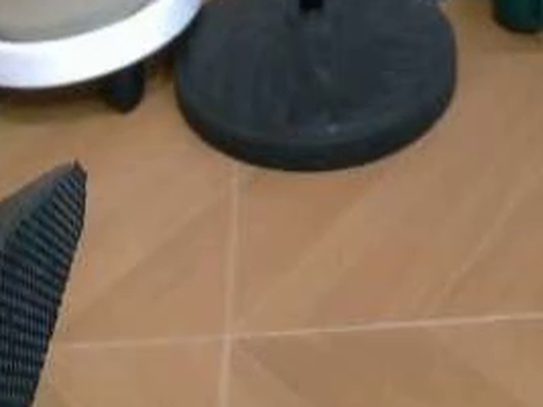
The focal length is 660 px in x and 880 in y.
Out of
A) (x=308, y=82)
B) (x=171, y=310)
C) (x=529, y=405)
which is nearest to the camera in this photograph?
(x=529, y=405)

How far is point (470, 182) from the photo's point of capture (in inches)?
32.10

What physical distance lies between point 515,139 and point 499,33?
0.223 meters

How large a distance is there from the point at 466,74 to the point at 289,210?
34.4 centimetres

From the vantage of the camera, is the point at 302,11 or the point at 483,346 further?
the point at 302,11

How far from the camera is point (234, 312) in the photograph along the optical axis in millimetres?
709

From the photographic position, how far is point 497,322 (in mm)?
675

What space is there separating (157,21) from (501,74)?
50.3cm

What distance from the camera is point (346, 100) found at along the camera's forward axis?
852 millimetres

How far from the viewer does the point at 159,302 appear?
0.728 meters

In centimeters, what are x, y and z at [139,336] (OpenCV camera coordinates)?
(-13.7, 10.4, 69.9)

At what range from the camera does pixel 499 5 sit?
1.026 m

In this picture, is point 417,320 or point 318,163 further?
point 318,163

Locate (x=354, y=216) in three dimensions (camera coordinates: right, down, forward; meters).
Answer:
(0.100, 0.011, 0.791)

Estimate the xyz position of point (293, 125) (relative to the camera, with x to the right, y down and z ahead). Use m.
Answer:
(0.029, -0.075, 0.839)

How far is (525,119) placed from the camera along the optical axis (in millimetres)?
888

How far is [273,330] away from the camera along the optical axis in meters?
0.692

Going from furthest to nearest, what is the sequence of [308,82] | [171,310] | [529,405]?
[308,82], [171,310], [529,405]

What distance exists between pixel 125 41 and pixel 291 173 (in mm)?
275

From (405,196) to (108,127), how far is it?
1.403 ft

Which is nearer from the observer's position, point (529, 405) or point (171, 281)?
point (529, 405)

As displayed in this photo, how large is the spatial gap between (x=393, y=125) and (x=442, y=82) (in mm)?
106

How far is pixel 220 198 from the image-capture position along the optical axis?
82.7cm
